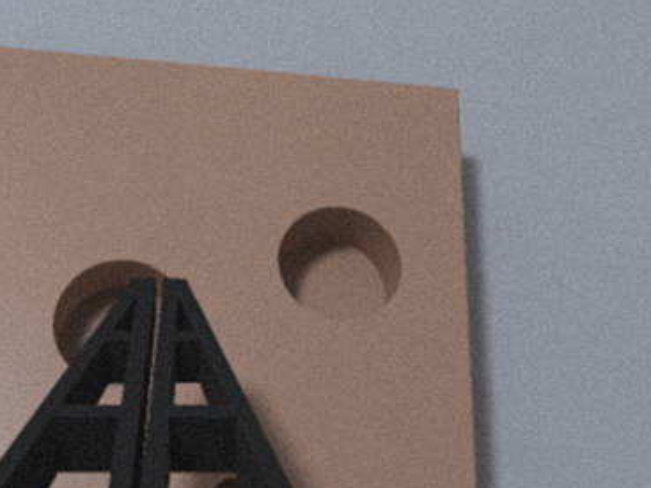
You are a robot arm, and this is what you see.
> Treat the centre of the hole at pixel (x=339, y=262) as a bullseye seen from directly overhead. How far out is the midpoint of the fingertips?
4.0 centimetres.
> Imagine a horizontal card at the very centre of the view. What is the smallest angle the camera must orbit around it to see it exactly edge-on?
64 deg.
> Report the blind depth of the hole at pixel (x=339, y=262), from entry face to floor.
1.6 centimetres.
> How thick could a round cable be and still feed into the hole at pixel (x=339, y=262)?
2.4 centimetres.
